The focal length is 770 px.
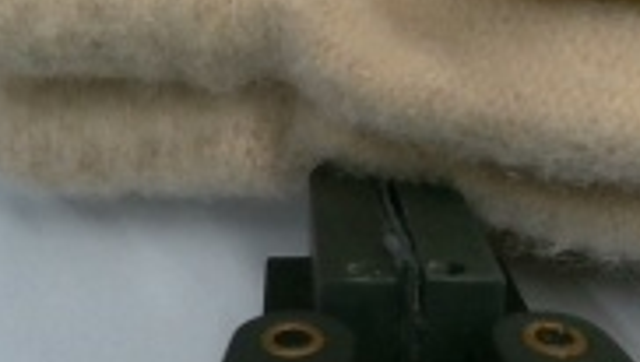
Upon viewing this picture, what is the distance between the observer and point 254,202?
0.124m

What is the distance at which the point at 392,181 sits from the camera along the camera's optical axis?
0.092 m

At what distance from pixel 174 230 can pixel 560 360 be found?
0.072 m

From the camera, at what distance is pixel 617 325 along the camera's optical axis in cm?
10.9

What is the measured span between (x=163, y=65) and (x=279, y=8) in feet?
0.053

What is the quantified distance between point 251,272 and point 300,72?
37mm

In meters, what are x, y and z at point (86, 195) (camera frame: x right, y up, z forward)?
(-0.038, -0.002, 0.123)

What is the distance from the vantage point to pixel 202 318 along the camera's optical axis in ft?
0.378

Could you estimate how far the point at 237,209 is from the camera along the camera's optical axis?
0.124m

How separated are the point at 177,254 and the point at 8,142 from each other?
3.1cm

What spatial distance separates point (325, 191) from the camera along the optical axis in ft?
0.296

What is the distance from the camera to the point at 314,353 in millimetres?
67

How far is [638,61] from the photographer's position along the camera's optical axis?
9.3cm

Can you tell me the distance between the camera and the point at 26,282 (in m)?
0.119

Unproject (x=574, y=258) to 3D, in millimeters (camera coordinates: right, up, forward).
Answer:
(32, -10, 98)

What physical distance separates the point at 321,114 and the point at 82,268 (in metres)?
0.053

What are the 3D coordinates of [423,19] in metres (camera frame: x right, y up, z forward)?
(0.013, 0.020, 0.097)
